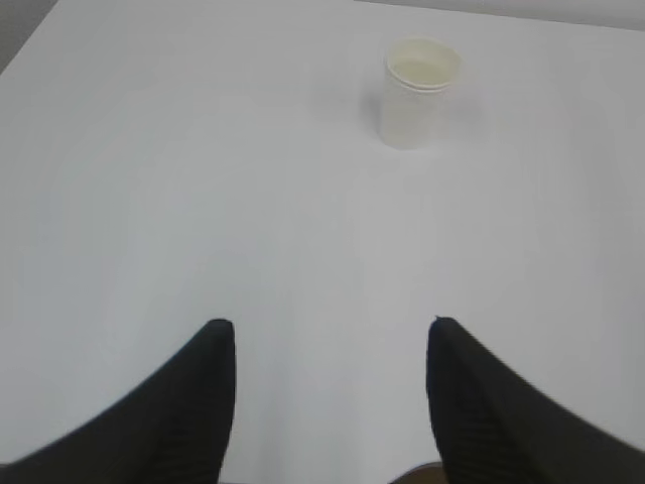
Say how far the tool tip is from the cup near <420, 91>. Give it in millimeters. ~353 millimeters.
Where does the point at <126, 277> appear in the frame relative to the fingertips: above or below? Above.
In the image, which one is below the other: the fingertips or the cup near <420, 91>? The fingertips.
